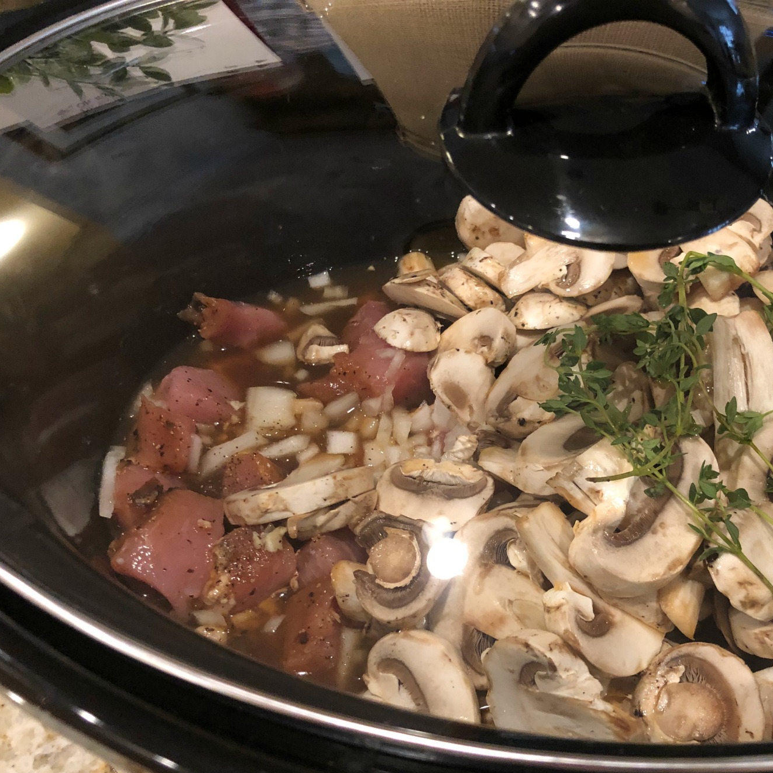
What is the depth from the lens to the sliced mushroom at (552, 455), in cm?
32.3
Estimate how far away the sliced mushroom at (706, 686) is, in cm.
28.1
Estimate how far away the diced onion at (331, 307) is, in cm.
44.5
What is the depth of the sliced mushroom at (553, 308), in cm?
36.7
